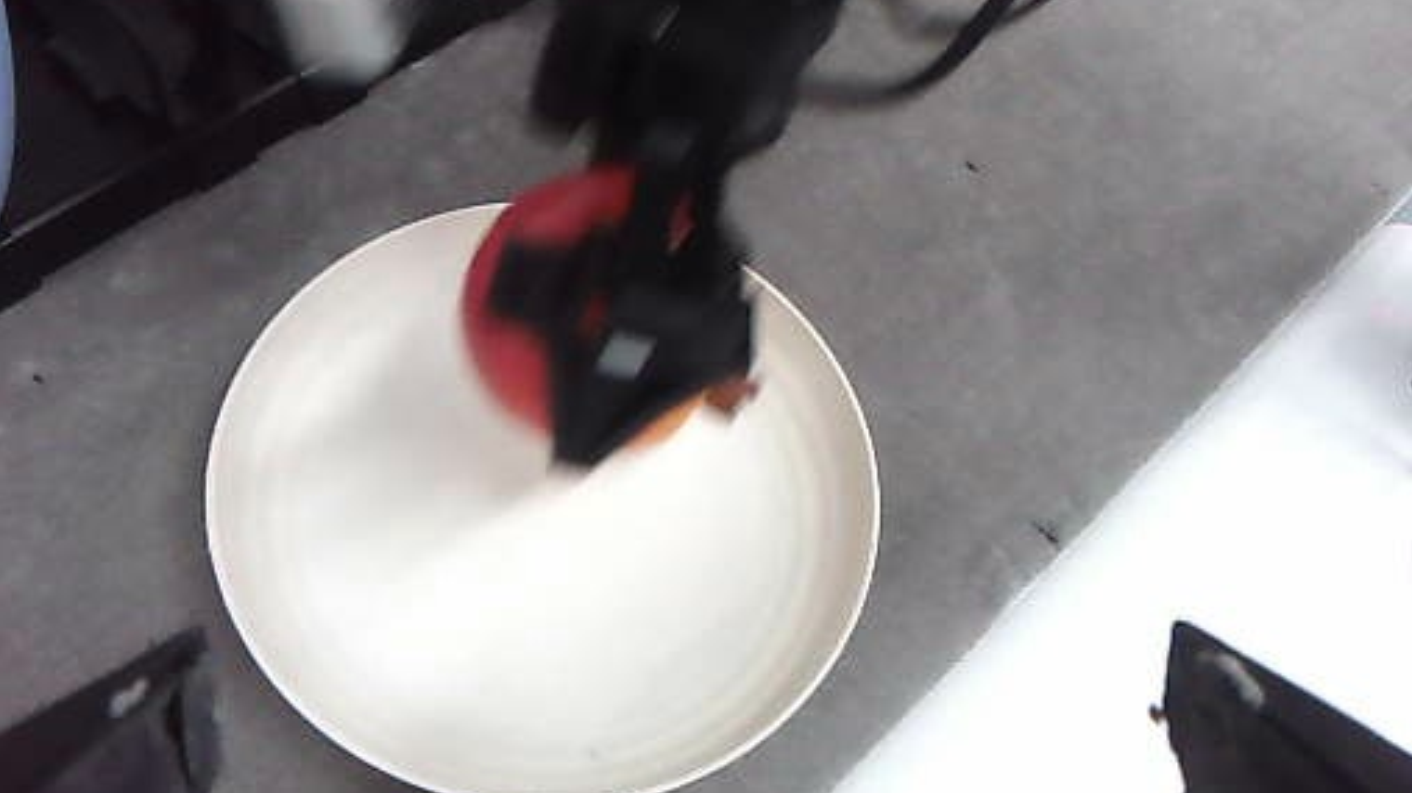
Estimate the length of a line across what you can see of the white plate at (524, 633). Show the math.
Real span ≈ 19.8 cm
Opposite edges: (216, 437), (861, 603)
Span in pixels = √((861 - 216)² + (603 - 437)²) = 666 px
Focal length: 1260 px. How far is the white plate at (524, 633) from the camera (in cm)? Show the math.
Depth = focal length × real span / span in pixels = 1260 × 19.8 / 666 = 37.5 cm
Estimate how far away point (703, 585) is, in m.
0.395
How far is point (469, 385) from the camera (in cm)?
41.7
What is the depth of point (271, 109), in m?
0.446
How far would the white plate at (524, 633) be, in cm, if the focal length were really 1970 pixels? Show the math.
Depth = focal length × real span / span in pixels = 1970 × 19.8 / 666 = 58.6 cm
